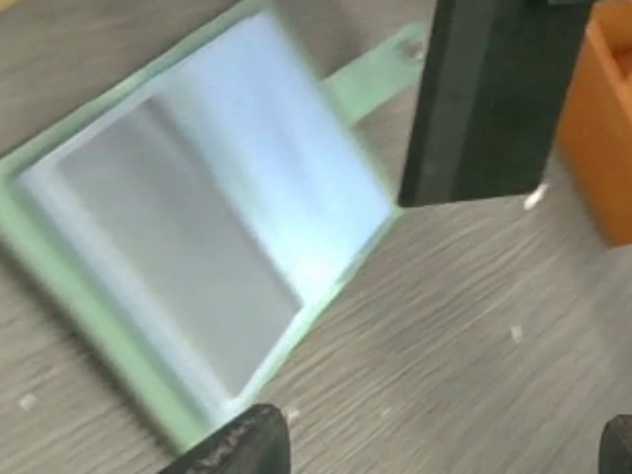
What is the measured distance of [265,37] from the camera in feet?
1.136

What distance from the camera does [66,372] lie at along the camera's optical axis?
25.8 centimetres

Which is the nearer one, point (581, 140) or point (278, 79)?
point (278, 79)

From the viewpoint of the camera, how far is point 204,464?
0.116m

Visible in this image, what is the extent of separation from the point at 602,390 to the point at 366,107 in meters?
0.216

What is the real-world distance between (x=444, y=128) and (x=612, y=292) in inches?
12.38

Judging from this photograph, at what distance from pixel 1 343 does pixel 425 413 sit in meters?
0.177

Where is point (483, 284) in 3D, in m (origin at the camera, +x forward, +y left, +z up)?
(0.419, -0.080, -0.023)

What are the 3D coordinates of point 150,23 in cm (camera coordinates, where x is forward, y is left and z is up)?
(32.0, 5.4, 7.1)

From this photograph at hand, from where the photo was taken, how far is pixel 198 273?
0.933 feet

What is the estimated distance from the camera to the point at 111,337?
26.0 centimetres

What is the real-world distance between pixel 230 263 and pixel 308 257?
0.130 ft

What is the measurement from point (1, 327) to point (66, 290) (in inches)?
0.75

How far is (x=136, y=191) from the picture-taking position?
27.7 cm

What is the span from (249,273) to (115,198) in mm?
52

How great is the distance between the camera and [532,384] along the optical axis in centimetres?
42.7

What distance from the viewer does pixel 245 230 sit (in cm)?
30.7

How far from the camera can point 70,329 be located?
0.263 metres

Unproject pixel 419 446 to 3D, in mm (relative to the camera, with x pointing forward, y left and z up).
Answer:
(353, -42, -85)
